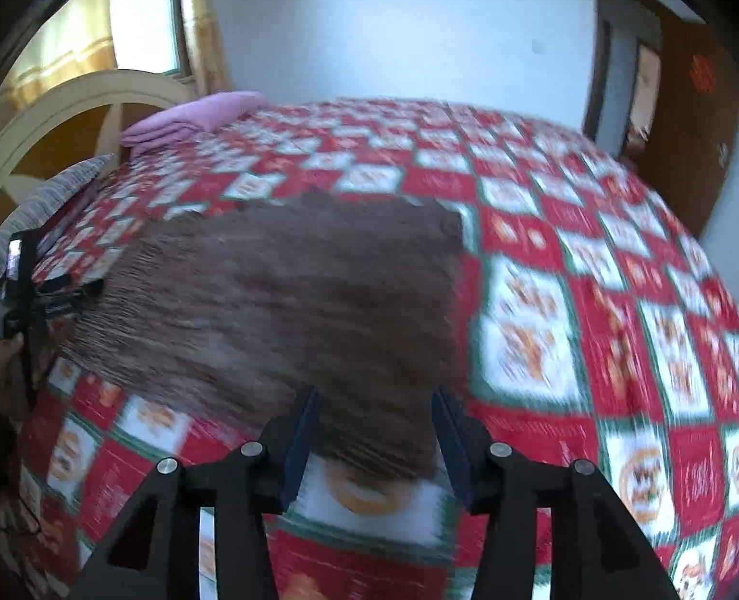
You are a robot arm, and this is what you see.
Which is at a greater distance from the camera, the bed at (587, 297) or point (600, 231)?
Farther: point (600, 231)

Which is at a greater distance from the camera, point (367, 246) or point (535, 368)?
Farther: point (367, 246)

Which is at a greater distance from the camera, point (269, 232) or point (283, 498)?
Farther: point (269, 232)

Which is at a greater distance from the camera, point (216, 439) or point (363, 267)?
Farther: point (363, 267)

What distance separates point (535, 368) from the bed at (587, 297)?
Approximately 11.0 cm.

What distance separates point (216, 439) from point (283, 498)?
Somewhere around 11.9 cm.

